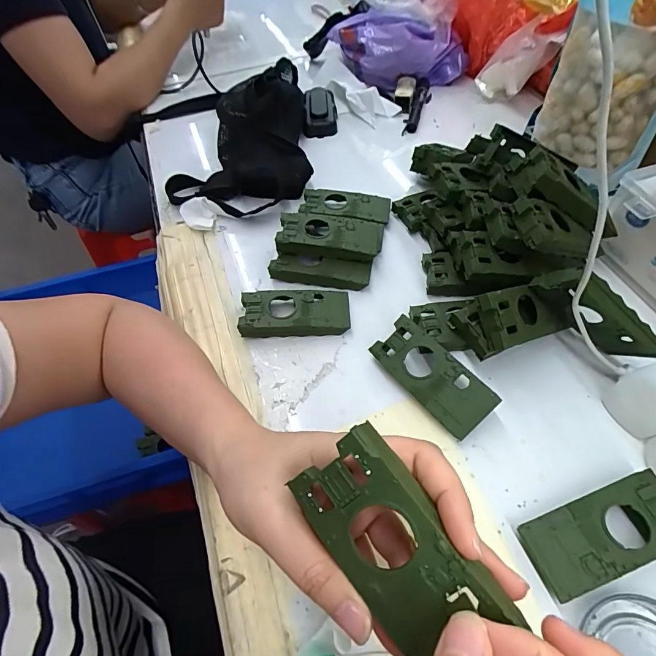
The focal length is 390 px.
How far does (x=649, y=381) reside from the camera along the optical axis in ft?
0.94

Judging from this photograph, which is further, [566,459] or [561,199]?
[561,199]

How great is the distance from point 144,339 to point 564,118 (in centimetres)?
50.1

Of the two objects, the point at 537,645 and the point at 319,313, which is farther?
the point at 319,313

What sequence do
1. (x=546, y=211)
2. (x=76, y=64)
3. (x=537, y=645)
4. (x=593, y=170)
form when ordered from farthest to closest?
(x=76, y=64)
(x=593, y=170)
(x=546, y=211)
(x=537, y=645)

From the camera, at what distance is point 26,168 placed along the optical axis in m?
0.77

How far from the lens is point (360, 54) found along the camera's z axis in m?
0.60

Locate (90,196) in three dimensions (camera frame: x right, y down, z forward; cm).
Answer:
(-49.7, -27.5, 81.8)

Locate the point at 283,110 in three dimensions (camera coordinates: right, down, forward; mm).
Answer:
(-58, -286, 512)

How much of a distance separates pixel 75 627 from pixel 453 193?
46.1cm

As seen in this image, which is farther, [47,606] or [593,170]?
[593,170]

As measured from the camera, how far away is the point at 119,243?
3.459 ft

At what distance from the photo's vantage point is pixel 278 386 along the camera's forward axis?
0.35m

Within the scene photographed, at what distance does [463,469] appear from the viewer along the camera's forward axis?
0.30 metres

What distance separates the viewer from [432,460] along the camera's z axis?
0.17 metres

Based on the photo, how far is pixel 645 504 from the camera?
0.26 meters

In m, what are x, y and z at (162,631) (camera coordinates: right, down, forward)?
(-0.165, 0.302, 0.390)

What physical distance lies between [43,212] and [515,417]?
3.189 feet

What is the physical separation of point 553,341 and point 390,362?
6.12 inches

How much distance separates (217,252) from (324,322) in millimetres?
167

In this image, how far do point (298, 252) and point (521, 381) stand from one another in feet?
0.81

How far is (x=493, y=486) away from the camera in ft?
0.96

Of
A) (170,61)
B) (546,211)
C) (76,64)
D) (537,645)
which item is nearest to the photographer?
(537,645)
